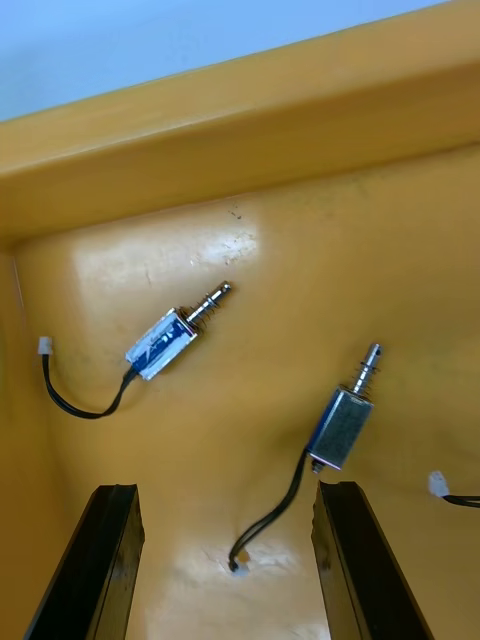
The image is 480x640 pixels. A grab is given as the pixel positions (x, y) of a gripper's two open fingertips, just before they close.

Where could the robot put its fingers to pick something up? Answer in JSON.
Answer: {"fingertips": [[128, 309], [158, 412]]}

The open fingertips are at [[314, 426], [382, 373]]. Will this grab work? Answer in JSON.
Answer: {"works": false, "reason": "too_narrow"}

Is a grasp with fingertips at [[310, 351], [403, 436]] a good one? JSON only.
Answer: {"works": true}

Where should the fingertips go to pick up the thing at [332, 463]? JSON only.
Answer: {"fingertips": [[306, 378], [390, 420]]}

